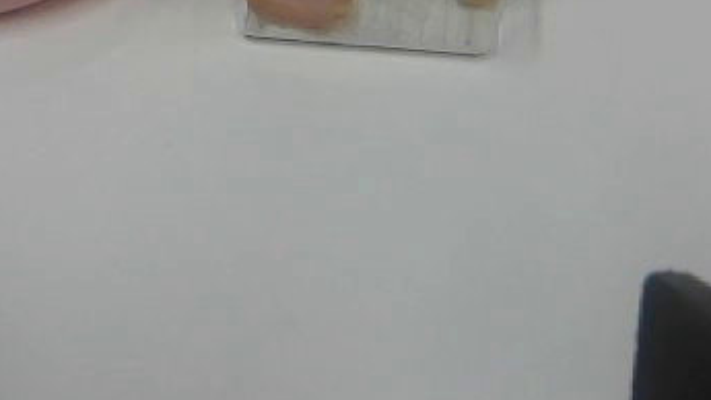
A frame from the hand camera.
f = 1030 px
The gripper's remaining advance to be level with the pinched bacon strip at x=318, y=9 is 13.6 inches.
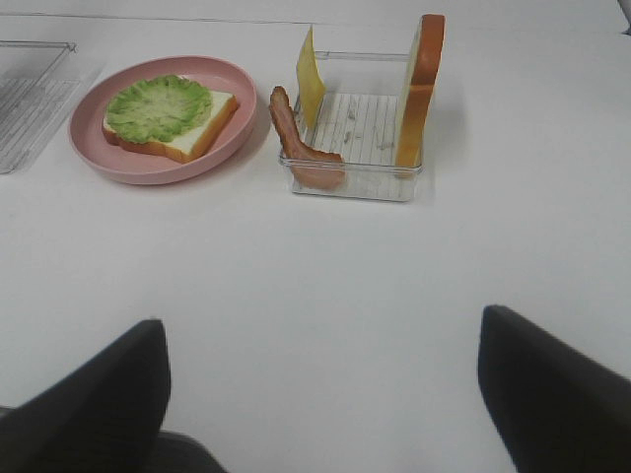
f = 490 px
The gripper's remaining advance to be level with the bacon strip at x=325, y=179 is 13.7 inches.
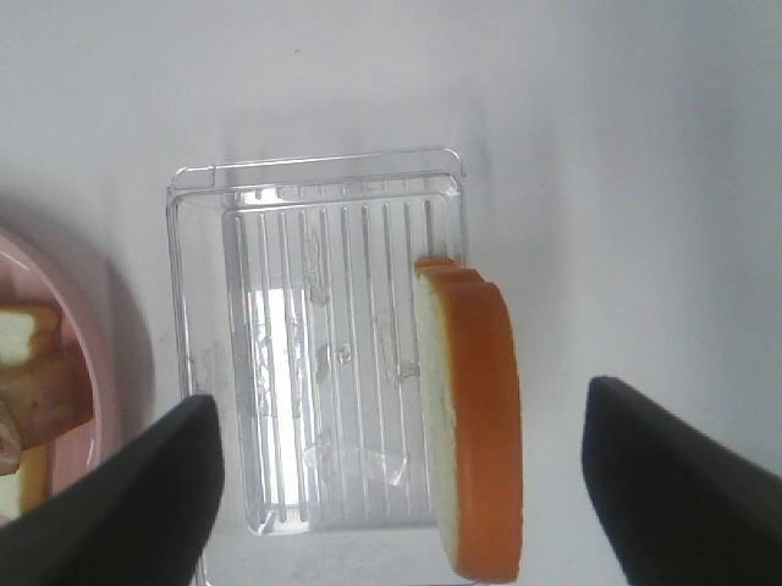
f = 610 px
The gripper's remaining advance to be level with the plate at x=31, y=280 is 7.8 inches.
